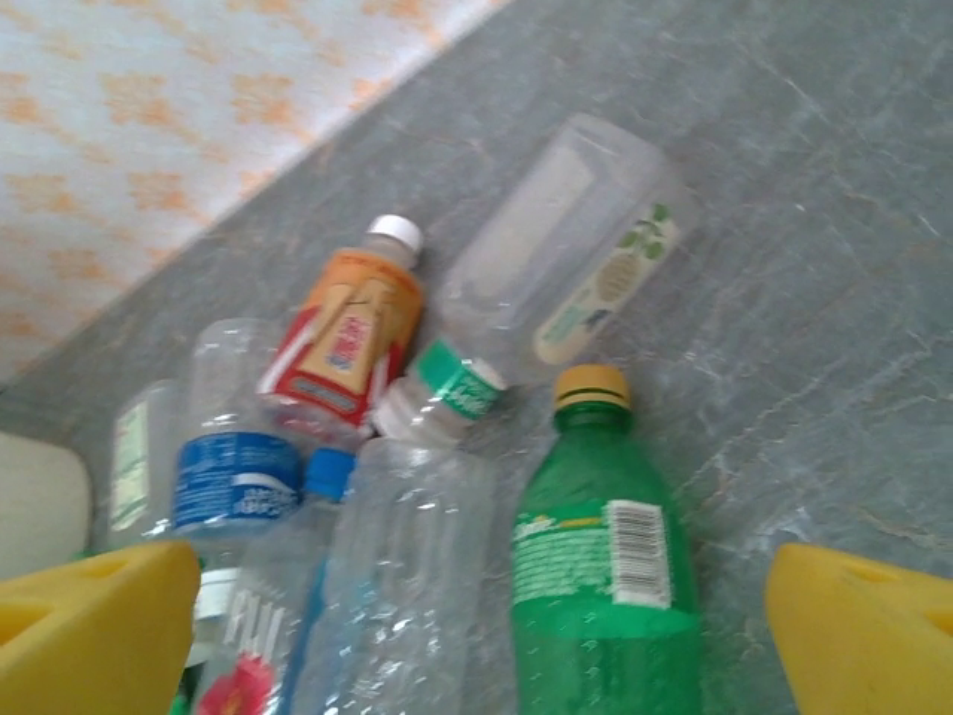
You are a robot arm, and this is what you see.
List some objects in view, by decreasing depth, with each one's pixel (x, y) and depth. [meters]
- clear plastic bottle: [146, 438], 0.341 m
- clear plastic bottle: [237, 474], 0.293 m
- orange labeled bottle: [350, 338], 0.283 m
- clear plastic bottle: [276, 599], 0.245 m
- clear plastic bottle: [602, 207], 0.222 m
- clear plastic bottle: [405, 562], 0.216 m
- green plastic bottle: [605, 612], 0.166 m

